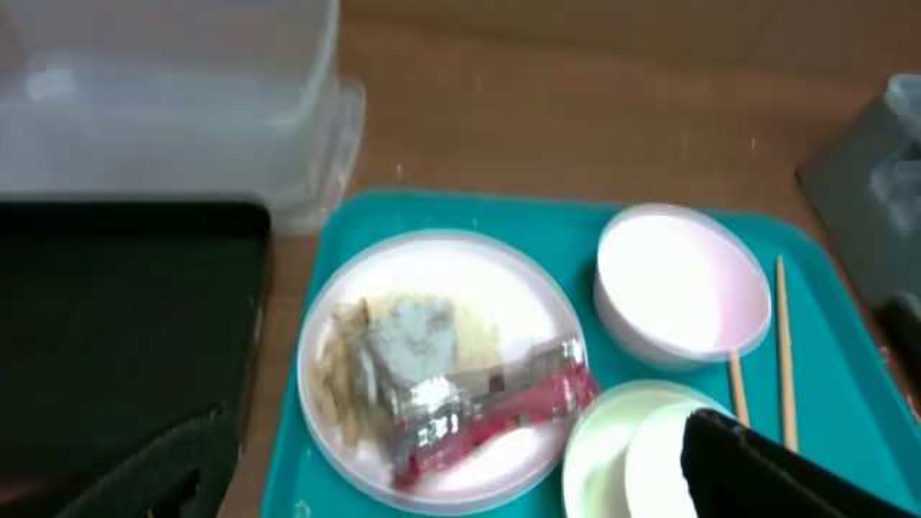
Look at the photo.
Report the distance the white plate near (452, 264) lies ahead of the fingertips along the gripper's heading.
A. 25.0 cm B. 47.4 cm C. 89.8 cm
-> A
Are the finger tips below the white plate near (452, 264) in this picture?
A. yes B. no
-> A
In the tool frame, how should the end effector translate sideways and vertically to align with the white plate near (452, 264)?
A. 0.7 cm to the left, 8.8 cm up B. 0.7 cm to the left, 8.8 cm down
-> B
